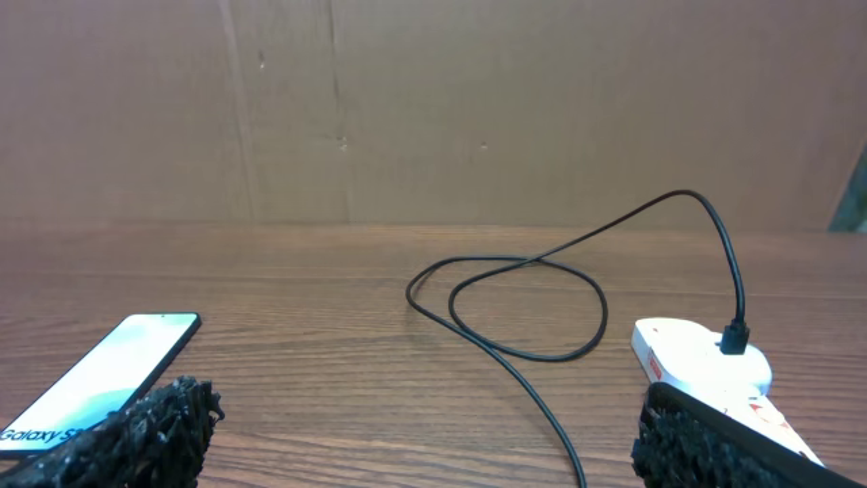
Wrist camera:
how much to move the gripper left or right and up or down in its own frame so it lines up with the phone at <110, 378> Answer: Left: 10.2 inches; down: 6.9 inches.
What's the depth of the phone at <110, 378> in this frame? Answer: 13.9 inches.
